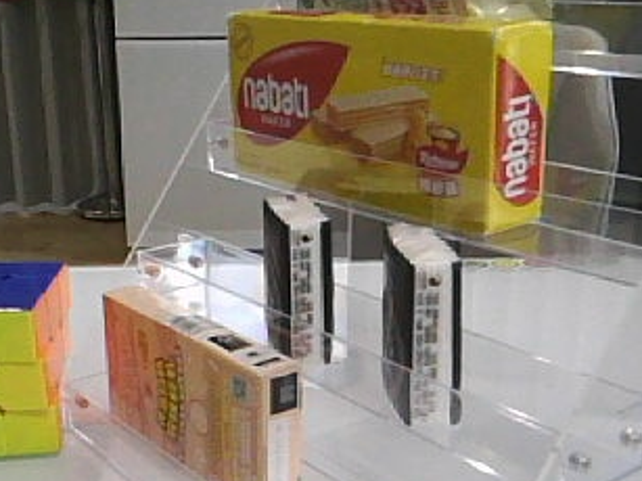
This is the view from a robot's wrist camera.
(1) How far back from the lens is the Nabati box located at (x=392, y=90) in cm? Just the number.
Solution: 49.5
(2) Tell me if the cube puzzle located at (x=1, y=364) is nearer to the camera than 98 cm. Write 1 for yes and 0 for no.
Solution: 1
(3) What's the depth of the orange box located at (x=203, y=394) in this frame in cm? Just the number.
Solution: 50.4
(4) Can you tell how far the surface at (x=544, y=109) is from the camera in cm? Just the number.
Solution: 47.2
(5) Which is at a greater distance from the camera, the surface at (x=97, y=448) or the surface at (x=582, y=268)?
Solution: surface at (x=97, y=448)
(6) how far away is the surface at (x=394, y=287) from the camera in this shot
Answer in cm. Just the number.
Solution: 44.1
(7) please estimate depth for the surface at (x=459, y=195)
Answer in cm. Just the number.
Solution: 47.7
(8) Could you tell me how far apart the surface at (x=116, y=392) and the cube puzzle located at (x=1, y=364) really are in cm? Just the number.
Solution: 7.3
